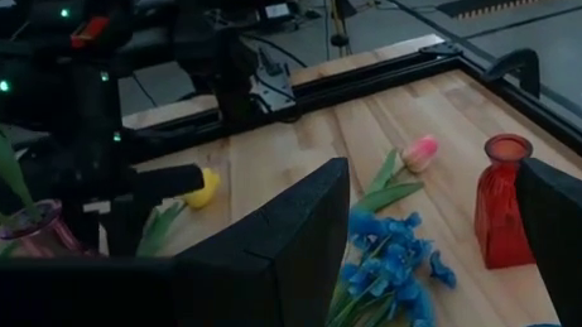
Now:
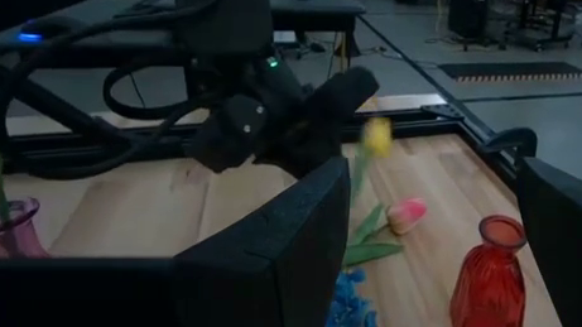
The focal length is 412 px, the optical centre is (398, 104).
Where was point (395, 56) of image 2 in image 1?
[391, 6]
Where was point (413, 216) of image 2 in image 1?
[427, 153]
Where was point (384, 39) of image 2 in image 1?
out of view
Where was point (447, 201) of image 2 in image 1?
[458, 134]
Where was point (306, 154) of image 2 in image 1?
moved
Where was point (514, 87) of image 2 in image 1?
[516, 13]
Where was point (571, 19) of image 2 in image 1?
out of view
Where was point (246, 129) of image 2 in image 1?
moved
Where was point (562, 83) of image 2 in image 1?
[564, 0]
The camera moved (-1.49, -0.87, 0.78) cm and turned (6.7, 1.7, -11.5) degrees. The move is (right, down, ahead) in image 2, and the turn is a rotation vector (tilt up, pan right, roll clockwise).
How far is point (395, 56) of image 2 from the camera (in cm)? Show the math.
In image 1: (391, 6)
Lens distortion: small
Corrected for the turn = (391, 6) rotated by (-6.7, -1.7, 11.5) degrees = (394, 55)
Parallax in x = 394 - 395 = -1 px, too small to triangulate
Estimated depth ≈ 392.3 cm
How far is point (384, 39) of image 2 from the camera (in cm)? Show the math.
In image 1: out of view, so can't triangulate
Estimated depth ≈ 435.0 cm
